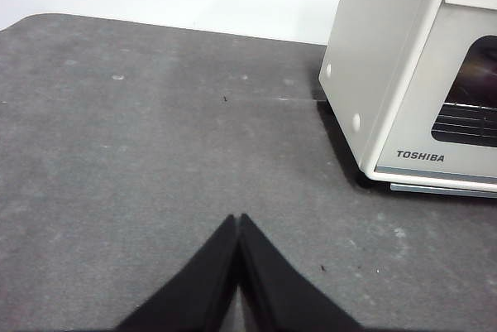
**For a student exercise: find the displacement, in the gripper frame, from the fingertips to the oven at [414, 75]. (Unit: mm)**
128mm to the right, 14mm up and 169mm forward, gripper frame.

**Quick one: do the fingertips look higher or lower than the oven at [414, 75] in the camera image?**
In the camera image, the fingertips appear lower than the oven at [414, 75].

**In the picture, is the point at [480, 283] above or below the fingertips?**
In the picture, the point at [480, 283] is below the fingertips.

